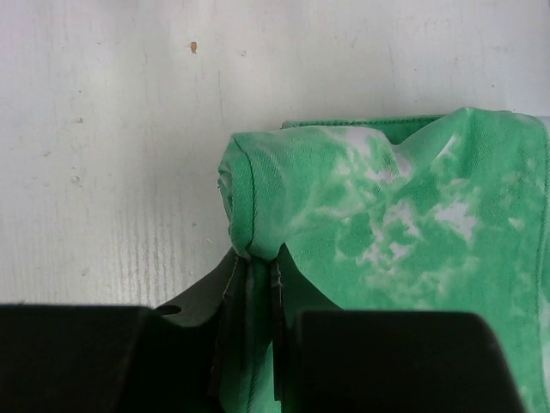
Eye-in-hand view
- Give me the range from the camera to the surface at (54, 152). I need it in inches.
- It's about 7.5 in away.
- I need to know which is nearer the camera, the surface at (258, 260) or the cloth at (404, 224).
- The surface at (258, 260), it seems.
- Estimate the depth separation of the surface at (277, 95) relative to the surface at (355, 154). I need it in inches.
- 2.7 in, approximately.
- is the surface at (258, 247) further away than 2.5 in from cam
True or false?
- True
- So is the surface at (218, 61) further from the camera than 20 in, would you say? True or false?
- False
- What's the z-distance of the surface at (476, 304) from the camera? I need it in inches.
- Maybe 7.6 in.
